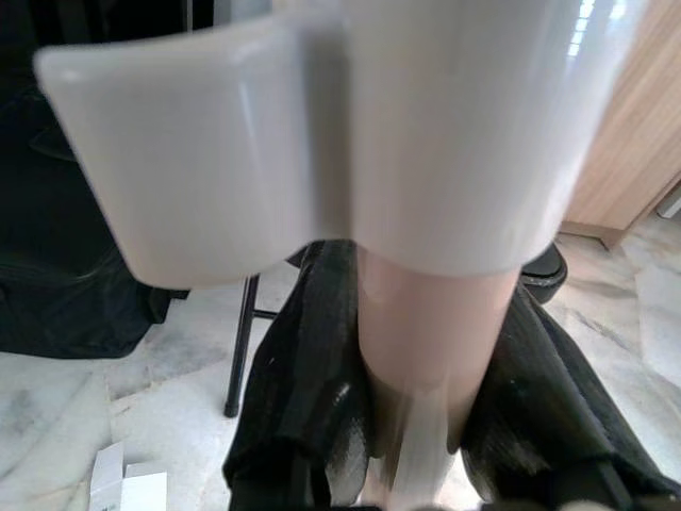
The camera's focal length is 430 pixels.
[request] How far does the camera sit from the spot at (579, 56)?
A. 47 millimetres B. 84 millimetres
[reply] A. 47 millimetres
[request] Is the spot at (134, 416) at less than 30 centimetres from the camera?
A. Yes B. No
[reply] B. No
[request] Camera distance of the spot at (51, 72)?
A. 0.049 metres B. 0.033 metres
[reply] A. 0.049 metres
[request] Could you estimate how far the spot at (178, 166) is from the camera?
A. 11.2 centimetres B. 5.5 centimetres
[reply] B. 5.5 centimetres
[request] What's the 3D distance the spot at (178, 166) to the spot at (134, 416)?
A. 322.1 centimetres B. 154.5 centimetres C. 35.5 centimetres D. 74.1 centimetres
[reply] D. 74.1 centimetres
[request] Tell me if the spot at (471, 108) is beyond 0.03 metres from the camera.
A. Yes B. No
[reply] A. Yes
